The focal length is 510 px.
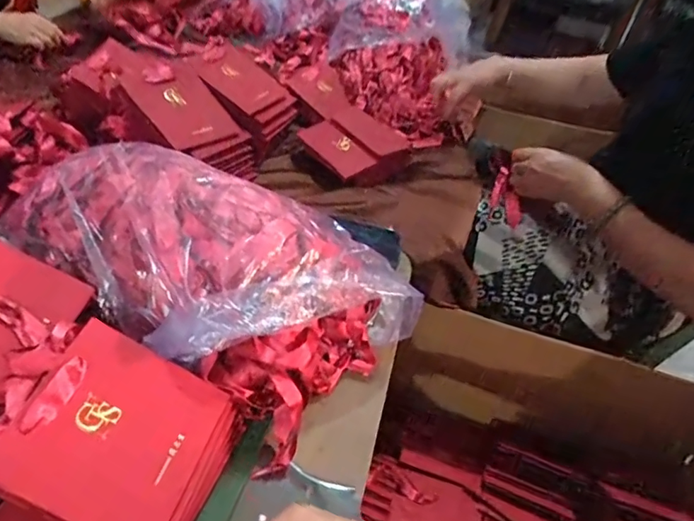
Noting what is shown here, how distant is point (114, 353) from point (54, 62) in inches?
33.66

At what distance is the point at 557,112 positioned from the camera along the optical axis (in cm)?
120.5

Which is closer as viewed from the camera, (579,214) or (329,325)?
(329,325)

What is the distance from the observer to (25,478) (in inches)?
13.61

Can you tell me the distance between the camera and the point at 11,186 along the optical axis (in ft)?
2.000

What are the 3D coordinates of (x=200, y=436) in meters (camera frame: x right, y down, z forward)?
(-0.126, 0.151, 0.426)

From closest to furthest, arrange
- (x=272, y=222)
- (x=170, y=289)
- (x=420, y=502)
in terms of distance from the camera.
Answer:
(x=170, y=289)
(x=272, y=222)
(x=420, y=502)

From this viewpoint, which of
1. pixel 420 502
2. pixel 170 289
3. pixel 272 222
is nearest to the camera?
pixel 170 289

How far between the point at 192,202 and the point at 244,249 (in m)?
0.095

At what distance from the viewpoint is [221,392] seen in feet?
1.480

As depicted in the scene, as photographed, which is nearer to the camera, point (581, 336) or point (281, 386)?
point (281, 386)

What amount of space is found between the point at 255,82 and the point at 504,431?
0.775 m

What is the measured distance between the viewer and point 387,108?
0.976 meters

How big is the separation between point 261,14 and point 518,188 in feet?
2.575

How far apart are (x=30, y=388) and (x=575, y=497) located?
79.5 centimetres

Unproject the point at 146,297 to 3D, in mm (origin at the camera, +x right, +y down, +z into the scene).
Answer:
(-199, 37, 487)

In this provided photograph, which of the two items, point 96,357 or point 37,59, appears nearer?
point 96,357

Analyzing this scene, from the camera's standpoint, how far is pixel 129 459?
1.274 feet

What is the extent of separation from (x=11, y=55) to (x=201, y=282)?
844 millimetres

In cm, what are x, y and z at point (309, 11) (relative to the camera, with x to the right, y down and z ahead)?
(-9.4, -61.2, 124.0)

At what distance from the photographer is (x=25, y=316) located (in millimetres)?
448

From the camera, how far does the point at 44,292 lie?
1.569ft

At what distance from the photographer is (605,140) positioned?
1403 mm
